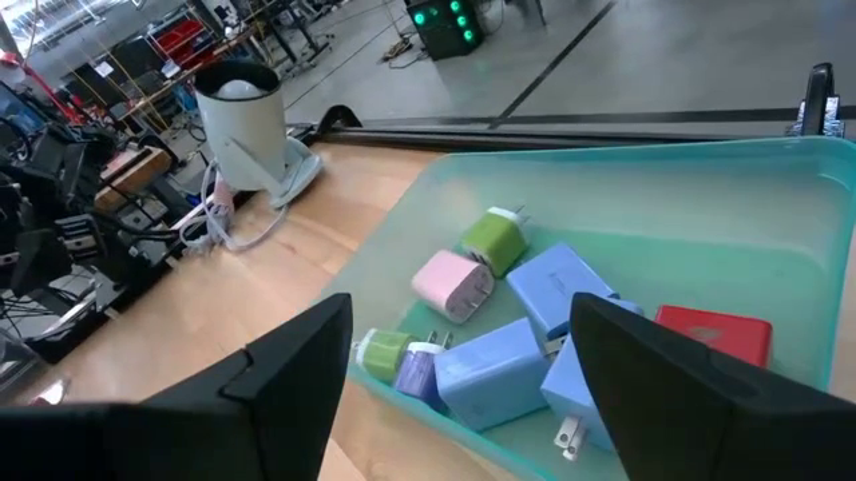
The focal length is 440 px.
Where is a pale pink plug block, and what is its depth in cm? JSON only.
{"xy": [452, 281], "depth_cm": 28.7}
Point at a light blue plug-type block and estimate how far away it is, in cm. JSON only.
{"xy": [491, 369], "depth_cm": 21.0}
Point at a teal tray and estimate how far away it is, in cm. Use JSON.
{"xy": [709, 225], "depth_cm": 25.8}
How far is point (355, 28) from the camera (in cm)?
568.9
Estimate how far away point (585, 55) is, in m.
2.501
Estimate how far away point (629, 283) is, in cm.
25.7
